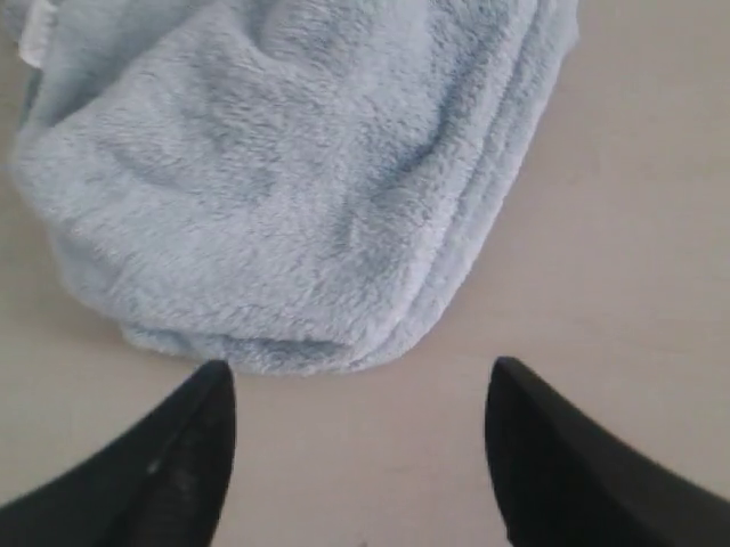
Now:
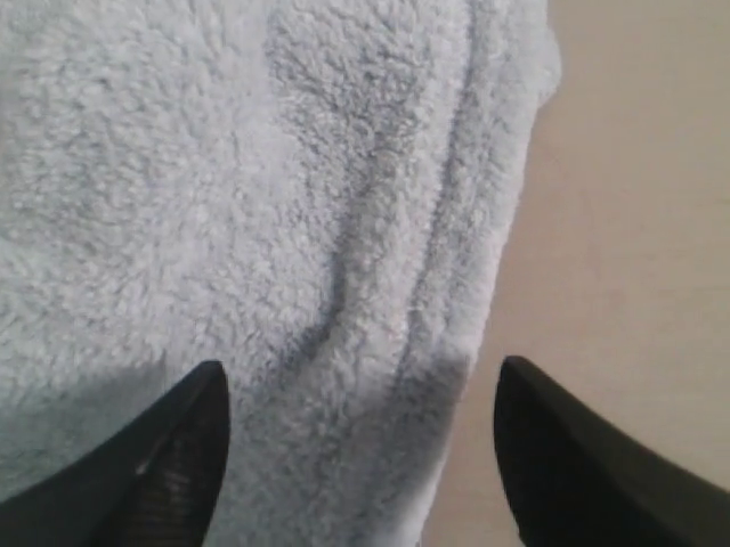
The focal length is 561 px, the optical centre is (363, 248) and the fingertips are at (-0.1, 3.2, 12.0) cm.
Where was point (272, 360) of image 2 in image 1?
[394, 164]
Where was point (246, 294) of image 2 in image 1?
[392, 115]
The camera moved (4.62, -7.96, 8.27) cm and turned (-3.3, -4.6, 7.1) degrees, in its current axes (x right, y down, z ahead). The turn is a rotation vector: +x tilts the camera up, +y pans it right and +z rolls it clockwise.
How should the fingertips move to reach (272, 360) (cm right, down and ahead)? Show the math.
In image 1: (394, 164)
Lens distortion: small
Corrected for the turn = (394, 164) rotated by (3.3, 4.6, -7.1) degrees = (427, 124)
Shift in y = 124 − 360 = -236 px
Pixels from centre = 124 − 248 = -124 px
Depth = (focal length × move down − pixels from centre × move ahead) ÷ shift = (561 × (-7.96) − (-124) × 8.27) ÷ (-236) = (-4465.56 − (-1025.48)) ÷ (-236) = -3440.08 ÷ (-236) = 14.6 cm
Right of the camera = (x − centre x) × depth ÷ focal length = (272 − 363) × 14.6 ÷ 561 = -2.4 cm
Down from the camera = (y − centre y) × depth ÷ focal length = (360 − 248) × 14.6 ÷ 561 = 2.9 cm
From the fingertips = (right, down, depth) − fingertips = (-2.4, 2.9, 14.6) − (-0.1, 3.2, 12.0) = (-2.3, -0.3, 2.6) cm
Between the fingers? no
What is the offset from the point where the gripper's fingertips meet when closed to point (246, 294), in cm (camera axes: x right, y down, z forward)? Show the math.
In image 1: (392, 115)
Lens distortion: small
Corrected for the turn = (392, 115) rotated by (3.3, 4.6, -7.1) degrees = (419, 74)
Shift in y = 74 − 294 = -220 px
Pixels from centre = 74 − 248 = -174 px
Depth = (focal length × move down − pixels from centre × move ahead) ÷ shift = (561 × (-7.96) − (-174) × 8.27) ÷ (-220) = (-4465.56 − (-1438.98)) ÷ (-220) = -3026.58 ÷ (-220) = 13.8 cm
Right of the camera = (x − centre x) × depth ÷ focal length = (246 − 363) × 13.8 ÷ 561 = -2.9 cm
Down from the camera = (y − centre y) × depth ÷ focal length = (294 − 248) × 13.8 ÷ 561 = 1.1 cm
From the fingertips = (right, down, depth) − fingertips = (-2.9, 1.1, 13.8) − (-0.1, 3.2, 12.0) = (-2.8, -2.1, 1.8) cm
Between the fingers? no
